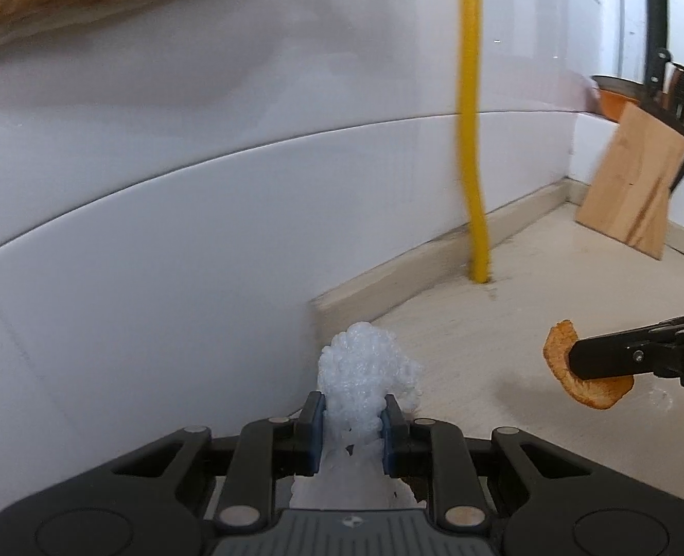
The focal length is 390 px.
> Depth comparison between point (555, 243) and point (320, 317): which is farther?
point (555, 243)
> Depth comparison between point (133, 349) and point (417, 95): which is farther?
point (417, 95)
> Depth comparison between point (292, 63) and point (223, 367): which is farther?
point (223, 367)
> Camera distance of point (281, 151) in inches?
9.2 inches
